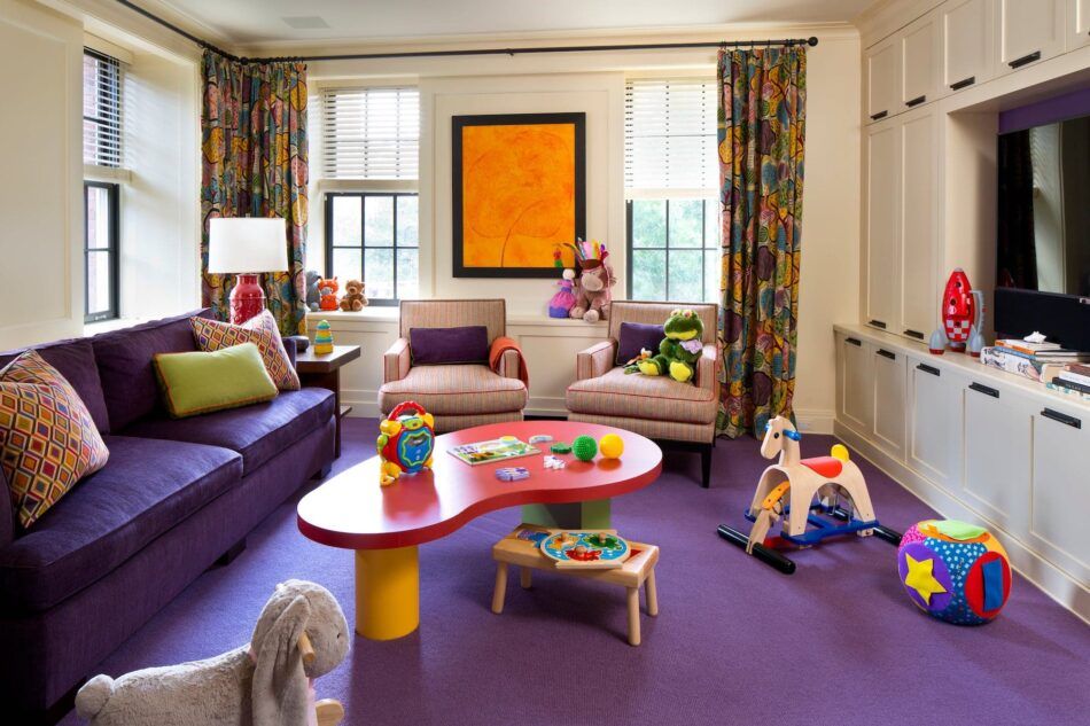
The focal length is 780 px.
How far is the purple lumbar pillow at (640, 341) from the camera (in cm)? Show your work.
Edges: (618, 337), (663, 337)
Actual span ≈ 27.0 cm
Apparent span = 663 − 618 = 45 px
Depth = focal length × actual span ÷ apparent span = 780 × 27.0 ÷ 45 = 468.0 cm
